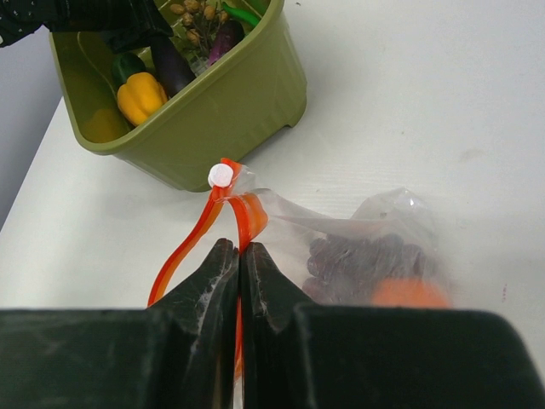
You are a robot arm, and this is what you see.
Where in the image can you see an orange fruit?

(407,294)

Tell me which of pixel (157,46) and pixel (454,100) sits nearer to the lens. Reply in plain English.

Of pixel (157,46) and pixel (454,100), the camera is closer to pixel (454,100).

